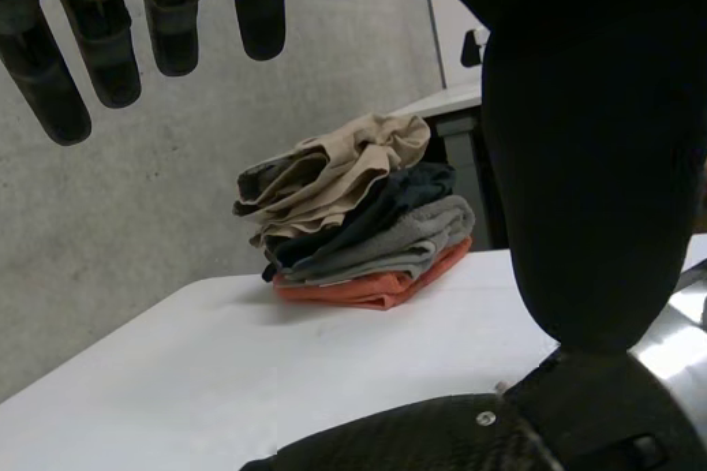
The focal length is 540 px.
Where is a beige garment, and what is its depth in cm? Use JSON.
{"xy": [333, 168], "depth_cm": 59.8}
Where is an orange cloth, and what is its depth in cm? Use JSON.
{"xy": [384, 291], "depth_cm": 62.4}
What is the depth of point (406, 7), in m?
2.252
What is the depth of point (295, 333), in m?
0.637
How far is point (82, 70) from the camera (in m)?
0.840
